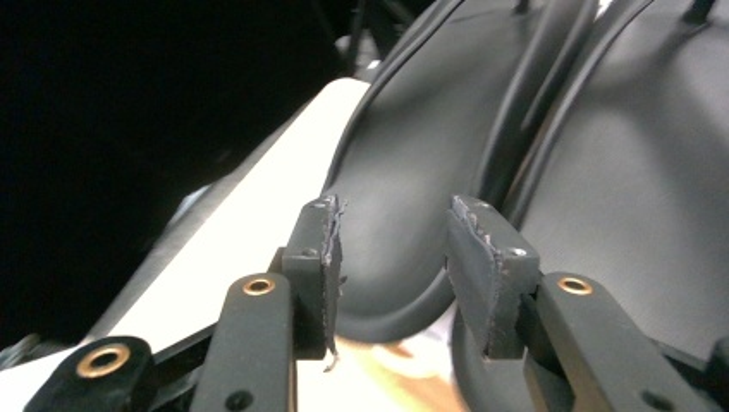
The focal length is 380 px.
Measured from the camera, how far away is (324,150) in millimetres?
502

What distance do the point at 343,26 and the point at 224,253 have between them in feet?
3.006

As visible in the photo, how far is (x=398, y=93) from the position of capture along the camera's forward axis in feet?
0.817

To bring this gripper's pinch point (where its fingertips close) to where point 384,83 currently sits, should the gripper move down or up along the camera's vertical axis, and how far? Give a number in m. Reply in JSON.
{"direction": "up", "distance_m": 0.090}

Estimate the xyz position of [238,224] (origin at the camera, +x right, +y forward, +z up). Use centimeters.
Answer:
(-16.2, 48.3, -2.4)

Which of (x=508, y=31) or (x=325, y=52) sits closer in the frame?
(x=508, y=31)

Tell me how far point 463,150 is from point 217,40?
0.831 meters

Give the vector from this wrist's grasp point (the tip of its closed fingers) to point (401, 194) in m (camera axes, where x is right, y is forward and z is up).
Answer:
(0.014, 0.117, 0.013)

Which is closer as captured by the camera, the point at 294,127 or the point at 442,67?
the point at 442,67

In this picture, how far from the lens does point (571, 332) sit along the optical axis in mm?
59

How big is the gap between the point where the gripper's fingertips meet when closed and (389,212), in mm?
117

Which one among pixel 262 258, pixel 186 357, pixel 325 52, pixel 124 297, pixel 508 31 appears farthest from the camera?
pixel 325 52

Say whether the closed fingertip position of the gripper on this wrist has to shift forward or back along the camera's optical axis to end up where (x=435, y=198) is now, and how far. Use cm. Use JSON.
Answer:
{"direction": "forward", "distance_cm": 10.4}

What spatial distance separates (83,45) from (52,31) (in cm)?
4.5

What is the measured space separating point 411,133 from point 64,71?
0.716m

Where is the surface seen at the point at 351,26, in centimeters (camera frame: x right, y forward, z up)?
(-3.7, 113.8, 54.8)

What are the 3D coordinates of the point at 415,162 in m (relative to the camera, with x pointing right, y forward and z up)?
(0.032, 0.232, 0.027)

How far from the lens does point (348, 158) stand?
0.257 metres

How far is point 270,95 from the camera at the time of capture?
102.4cm

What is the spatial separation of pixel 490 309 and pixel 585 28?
0.189 meters

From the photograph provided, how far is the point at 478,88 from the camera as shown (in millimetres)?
223

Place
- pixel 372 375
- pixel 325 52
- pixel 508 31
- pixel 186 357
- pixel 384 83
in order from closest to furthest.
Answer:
pixel 186 357 < pixel 508 31 < pixel 384 83 < pixel 372 375 < pixel 325 52

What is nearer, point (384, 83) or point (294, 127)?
point (384, 83)

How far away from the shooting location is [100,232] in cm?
62.6

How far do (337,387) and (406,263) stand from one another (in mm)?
192

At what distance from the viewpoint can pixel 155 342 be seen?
16.93 inches

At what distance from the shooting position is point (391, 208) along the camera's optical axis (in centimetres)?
23.0
